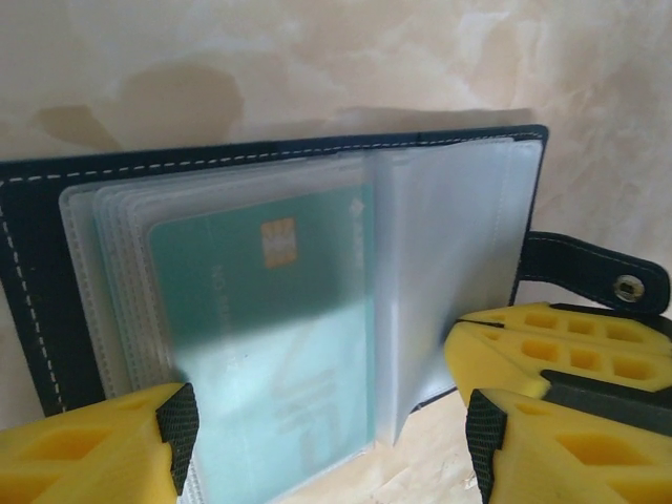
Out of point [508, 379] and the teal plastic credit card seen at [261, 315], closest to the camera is the teal plastic credit card seen at [261, 315].
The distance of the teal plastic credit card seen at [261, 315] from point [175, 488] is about 0.04 meters.
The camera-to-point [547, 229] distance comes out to 0.17 meters.
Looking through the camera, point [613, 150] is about 0.18 meters away.
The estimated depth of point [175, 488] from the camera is 0.08 meters.
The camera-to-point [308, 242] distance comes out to 0.10 meters.
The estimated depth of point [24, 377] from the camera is 0.09 meters.
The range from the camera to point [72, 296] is 0.08 meters.
